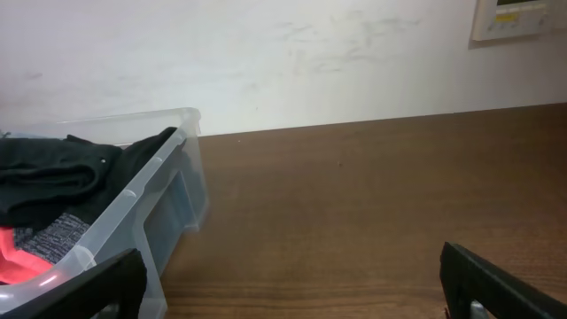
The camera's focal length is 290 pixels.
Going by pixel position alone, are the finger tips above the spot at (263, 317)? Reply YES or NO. YES
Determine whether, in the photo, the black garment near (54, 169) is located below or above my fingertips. above
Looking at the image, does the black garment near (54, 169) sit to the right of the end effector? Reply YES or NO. NO
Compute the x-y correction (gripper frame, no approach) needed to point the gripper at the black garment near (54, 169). left 19.3 cm, down 3.8 cm
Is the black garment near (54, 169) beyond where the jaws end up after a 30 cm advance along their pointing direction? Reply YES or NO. NO
